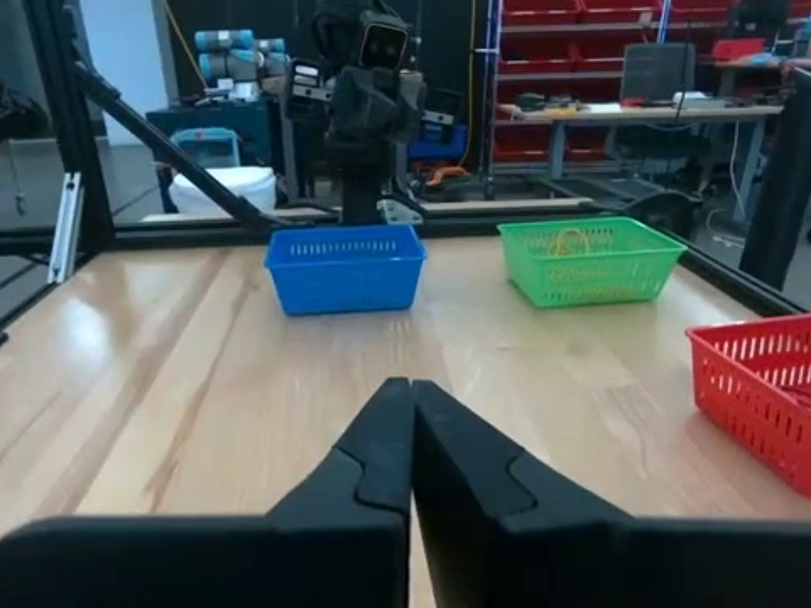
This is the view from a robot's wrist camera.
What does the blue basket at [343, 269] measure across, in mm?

140 millimetres

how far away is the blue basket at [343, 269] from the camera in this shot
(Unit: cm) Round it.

It's roughly 52 centimetres from the lens.

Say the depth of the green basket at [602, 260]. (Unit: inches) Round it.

I'd estimate 20 inches.

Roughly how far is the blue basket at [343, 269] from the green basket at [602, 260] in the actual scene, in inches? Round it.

That's roughly 9 inches.

